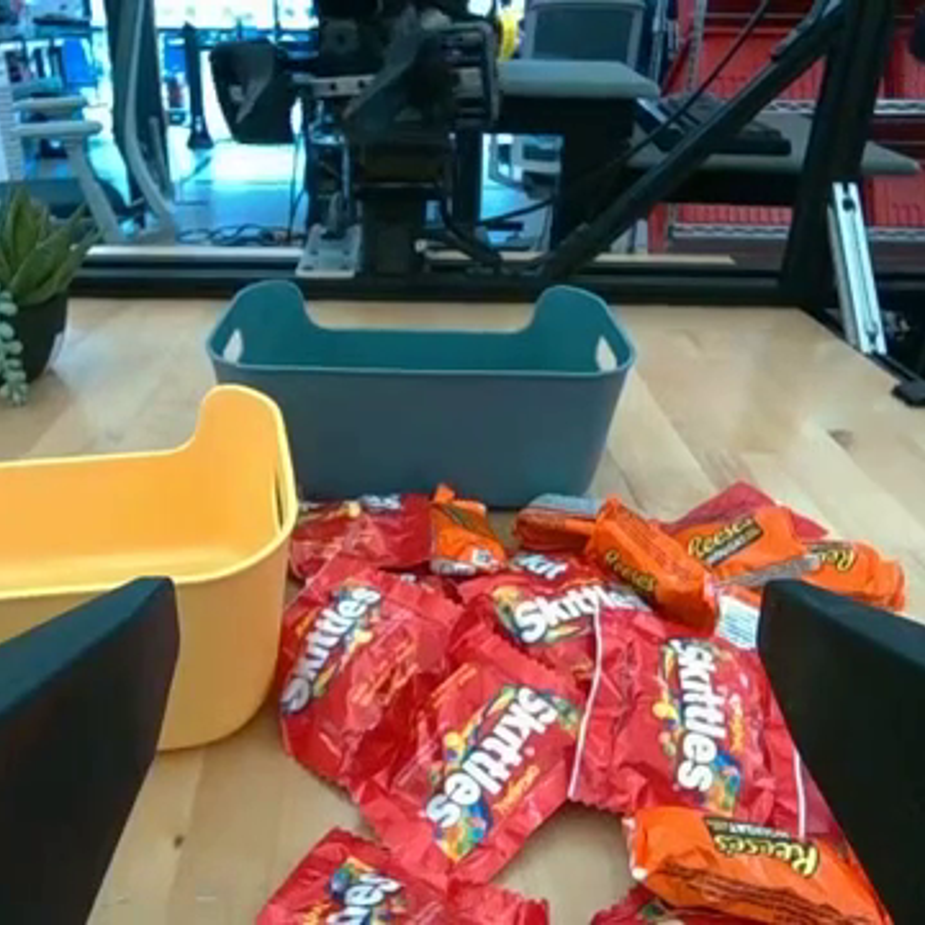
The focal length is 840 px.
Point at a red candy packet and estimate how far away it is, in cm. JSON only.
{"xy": [466, 795], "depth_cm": 25.2}
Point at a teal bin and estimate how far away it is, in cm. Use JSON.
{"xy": [471, 409], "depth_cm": 37.5}
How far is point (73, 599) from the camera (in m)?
0.22
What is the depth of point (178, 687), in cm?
25.4
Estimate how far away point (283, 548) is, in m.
0.25
